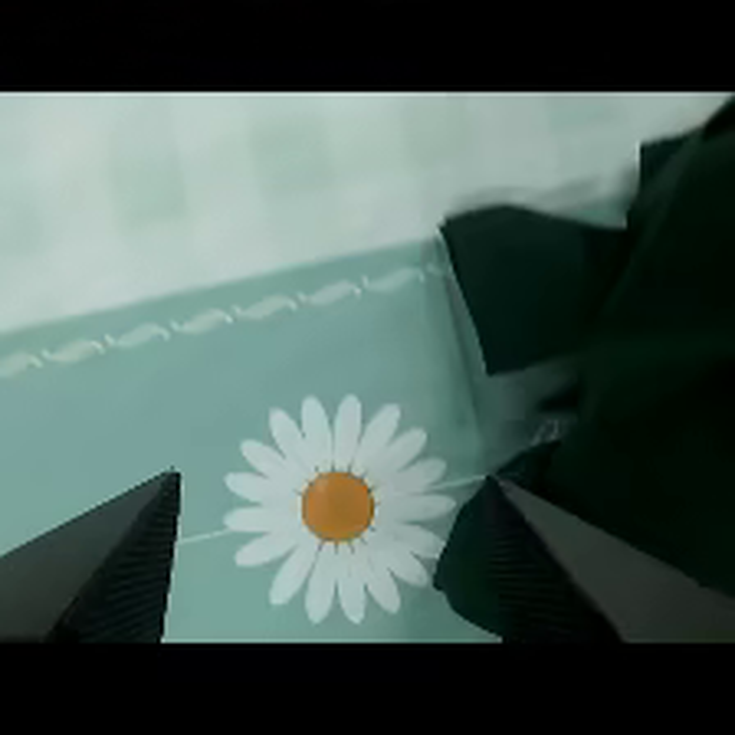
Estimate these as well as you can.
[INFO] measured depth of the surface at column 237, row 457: 41.2 cm
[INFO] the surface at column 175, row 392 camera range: 41.4 cm
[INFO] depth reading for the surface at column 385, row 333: 41.4 cm
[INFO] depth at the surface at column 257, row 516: 41.1 cm
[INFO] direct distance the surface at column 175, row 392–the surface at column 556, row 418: 19.9 cm
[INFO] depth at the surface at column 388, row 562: 41.0 cm
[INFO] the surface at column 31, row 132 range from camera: 41.9 cm
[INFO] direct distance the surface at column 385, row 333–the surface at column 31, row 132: 21.6 cm
